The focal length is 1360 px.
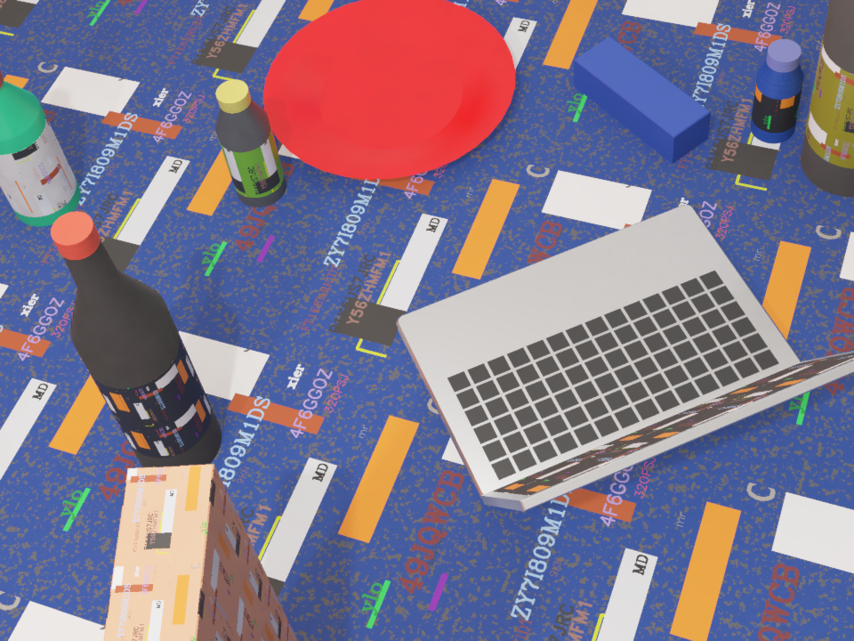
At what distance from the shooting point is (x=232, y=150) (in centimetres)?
127.5

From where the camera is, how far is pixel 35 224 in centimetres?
135.4

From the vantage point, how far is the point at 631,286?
1227 millimetres

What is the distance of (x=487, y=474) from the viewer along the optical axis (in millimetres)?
1132

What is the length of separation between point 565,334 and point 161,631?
553 mm

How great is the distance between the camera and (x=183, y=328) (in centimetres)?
126.5

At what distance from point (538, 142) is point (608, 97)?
0.08 m

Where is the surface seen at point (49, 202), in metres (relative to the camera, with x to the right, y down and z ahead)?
(-0.370, -0.115, 1.331)

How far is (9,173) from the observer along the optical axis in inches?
50.76

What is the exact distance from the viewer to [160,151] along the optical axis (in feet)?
4.58

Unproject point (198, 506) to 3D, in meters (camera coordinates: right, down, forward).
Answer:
(-0.133, 0.108, 0.790)

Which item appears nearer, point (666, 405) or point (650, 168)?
point (666, 405)

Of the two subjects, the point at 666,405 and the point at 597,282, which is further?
the point at 597,282

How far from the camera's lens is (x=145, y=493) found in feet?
2.62

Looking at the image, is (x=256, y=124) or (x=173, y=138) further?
(x=173, y=138)

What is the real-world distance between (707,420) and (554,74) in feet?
1.79

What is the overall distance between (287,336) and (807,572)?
1.633 feet
